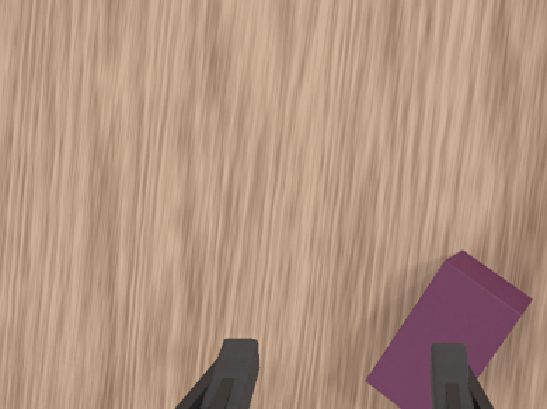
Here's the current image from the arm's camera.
Q1. How much lateral travel brings the tool tip in line with the block? (in mm) No need to be exact. Reply in plain English.
A1. The sideways correction needed to align the end effector with the block is 28 mm to the right.

Q2. Forward distance along the gripper's axis, fingertips to the block? (in mm) No need to be exact. Reply in plain English.
A2. Only counting the approach direction, the block is forward of the fingertip plane by 55 mm.

Q3. With a tolerance of 30 mm, is the gripper pointed at the surface at (229, 272)?
A3. No.

Q4. right of the claw: the surface at (166, 76)?
A4. No.

Q5. As viewed from the wrist camera, by how much is the surface at (166, 76) above or below the gripper's line? (in mm) No need to be exact. Reply in plain English.
A5. The TCP, moving up or down in the tool frame to center on the surface at (166, 76), needs to go 27 mm up.

Q6. Is the gripper going to be short of the surface at (166, 76) even after moving 60 mm in the direction it points?
A6. Yes.

